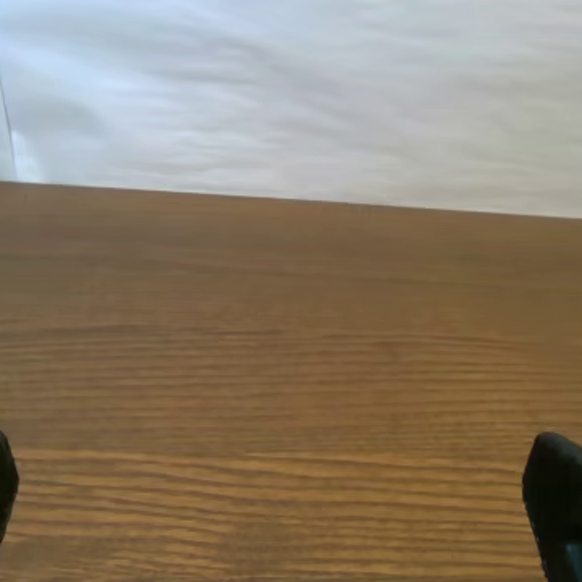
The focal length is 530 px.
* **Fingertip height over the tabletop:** 171 mm
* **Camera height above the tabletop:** 251 mm
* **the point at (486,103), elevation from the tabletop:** 131 mm
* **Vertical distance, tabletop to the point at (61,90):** 107 mm
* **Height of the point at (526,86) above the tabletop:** 152 mm
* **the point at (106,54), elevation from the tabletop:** 147 mm
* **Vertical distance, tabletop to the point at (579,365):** 0 mm
